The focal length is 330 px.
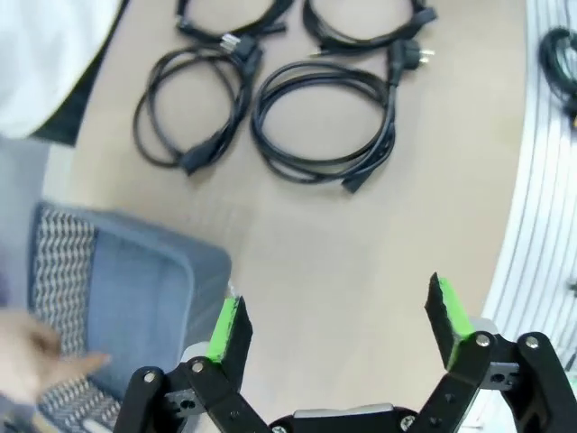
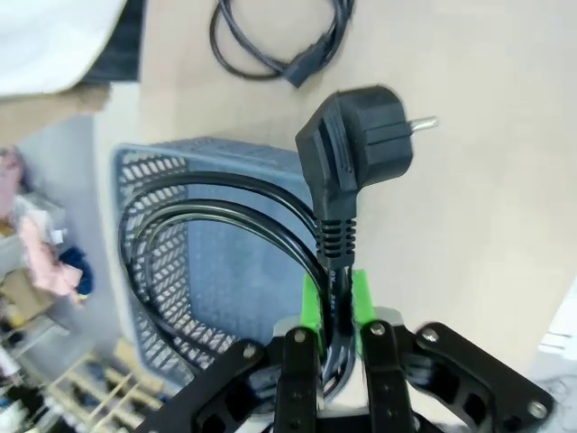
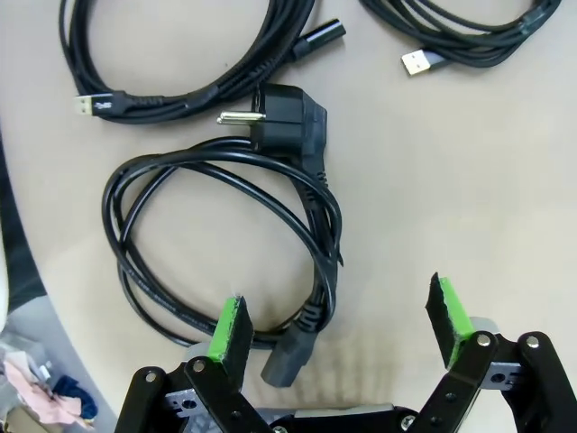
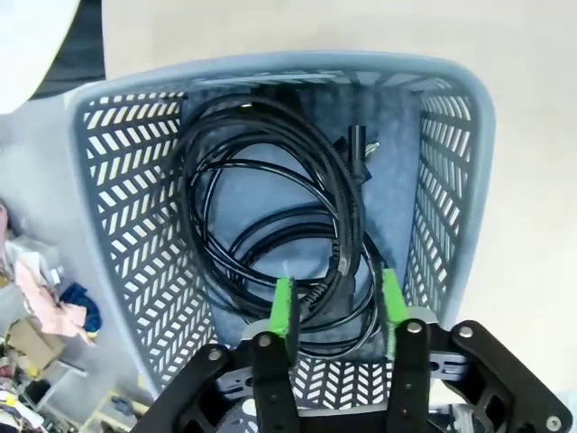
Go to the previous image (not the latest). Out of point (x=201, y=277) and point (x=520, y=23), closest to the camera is point (x=520, y=23).
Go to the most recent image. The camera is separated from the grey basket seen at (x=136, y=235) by 22.9 centimetres.
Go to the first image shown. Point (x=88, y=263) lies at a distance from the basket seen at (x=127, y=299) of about 7.6 centimetres.
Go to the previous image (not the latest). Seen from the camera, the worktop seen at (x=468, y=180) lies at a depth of 17.8 centimetres.
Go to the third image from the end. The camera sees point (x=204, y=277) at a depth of 45.0 centimetres.
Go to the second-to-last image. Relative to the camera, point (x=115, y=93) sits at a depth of 15.8 centimetres.
